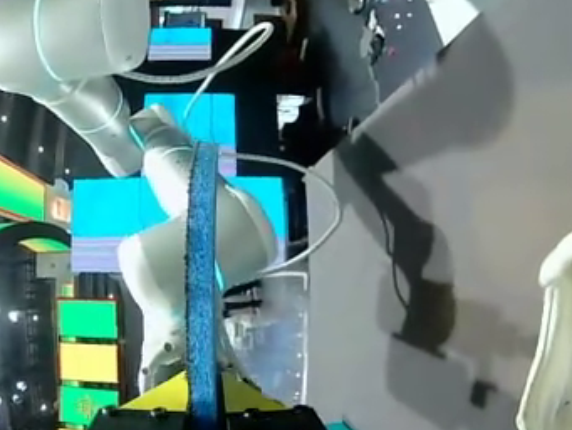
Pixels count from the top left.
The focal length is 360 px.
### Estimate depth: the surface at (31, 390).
Its depth is about 4649 mm.

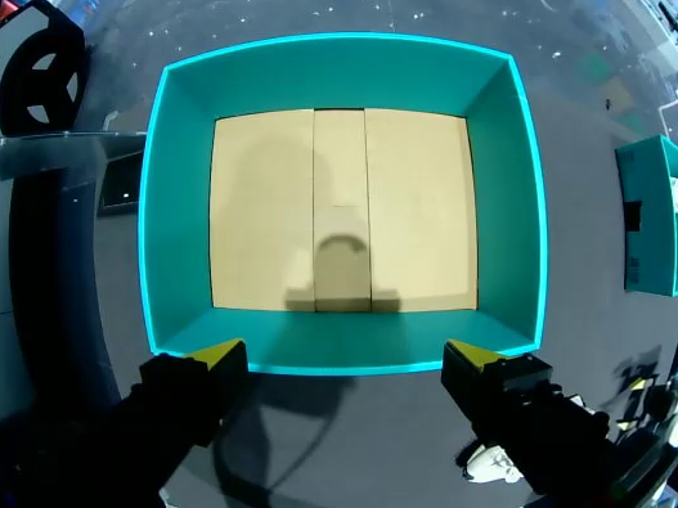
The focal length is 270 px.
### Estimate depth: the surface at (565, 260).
Its depth is about 325 mm.

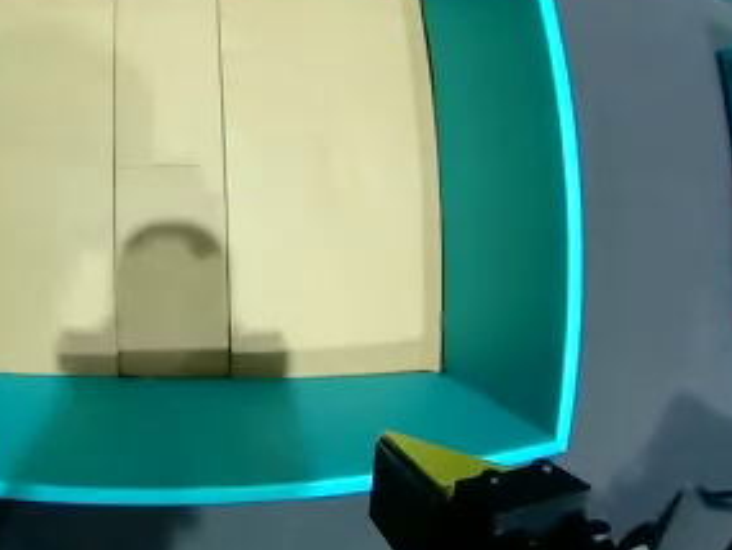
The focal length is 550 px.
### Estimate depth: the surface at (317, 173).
Its depth is about 334 mm.

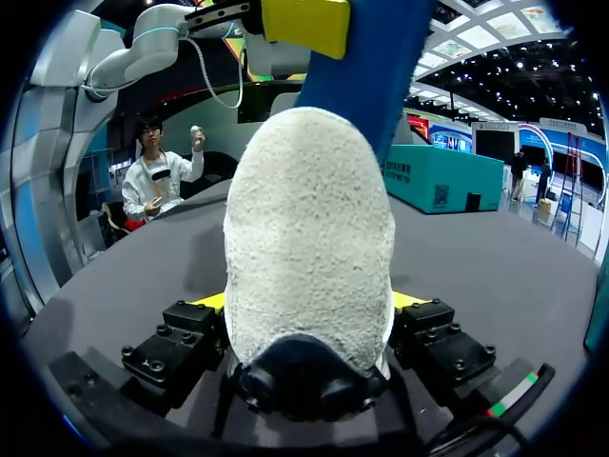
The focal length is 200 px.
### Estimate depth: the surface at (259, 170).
Its depth is about 63 mm.

